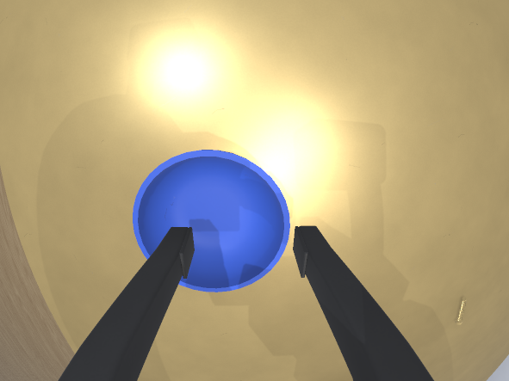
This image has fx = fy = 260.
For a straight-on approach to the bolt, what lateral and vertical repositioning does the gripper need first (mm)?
Adjust 232 millimeters right and 116 millimeters down.
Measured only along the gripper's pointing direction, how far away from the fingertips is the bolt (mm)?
Roughly 24 millimeters.
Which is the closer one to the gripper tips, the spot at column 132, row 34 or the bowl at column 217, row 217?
The bowl is nearest.
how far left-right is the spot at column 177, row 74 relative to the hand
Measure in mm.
Just about 35 millimeters left.
